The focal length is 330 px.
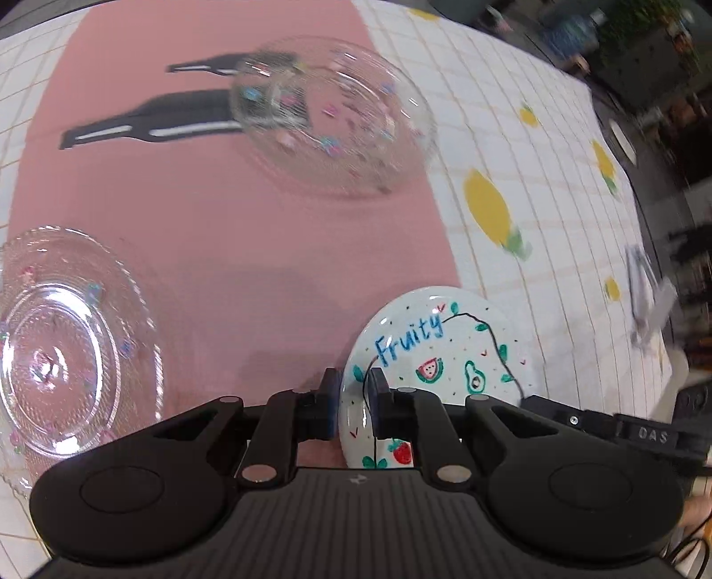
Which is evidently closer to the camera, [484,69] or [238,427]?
[238,427]

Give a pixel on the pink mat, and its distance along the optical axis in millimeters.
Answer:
(223, 232), 164 millimeters

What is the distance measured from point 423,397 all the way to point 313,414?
3.5cm

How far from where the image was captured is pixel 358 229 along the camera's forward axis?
194 millimetres

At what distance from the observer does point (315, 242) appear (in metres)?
0.182

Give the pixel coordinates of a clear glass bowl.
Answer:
(334, 116)

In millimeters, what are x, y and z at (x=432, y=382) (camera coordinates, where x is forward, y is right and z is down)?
(181, 42, 48)

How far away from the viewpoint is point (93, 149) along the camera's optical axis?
0.459ft

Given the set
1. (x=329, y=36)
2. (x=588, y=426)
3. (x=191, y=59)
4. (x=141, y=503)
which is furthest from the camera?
(x=329, y=36)

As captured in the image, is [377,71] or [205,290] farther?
[377,71]

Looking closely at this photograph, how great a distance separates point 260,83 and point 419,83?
0.143 metres

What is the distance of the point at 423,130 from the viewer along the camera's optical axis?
9.24 inches

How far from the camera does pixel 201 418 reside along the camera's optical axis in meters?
0.084

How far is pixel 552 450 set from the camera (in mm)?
61

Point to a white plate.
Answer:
(450, 352)

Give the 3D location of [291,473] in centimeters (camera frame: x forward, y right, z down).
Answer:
(6.1, -1.4, 3.7)

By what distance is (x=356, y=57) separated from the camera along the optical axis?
22.8 cm

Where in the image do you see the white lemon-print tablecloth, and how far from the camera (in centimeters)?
(534,178), 28.1 centimeters

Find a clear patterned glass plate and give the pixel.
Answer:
[71,352]

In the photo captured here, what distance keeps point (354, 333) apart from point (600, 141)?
1.849 ft

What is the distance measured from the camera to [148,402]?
0.133 meters

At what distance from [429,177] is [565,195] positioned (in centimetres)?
19.4
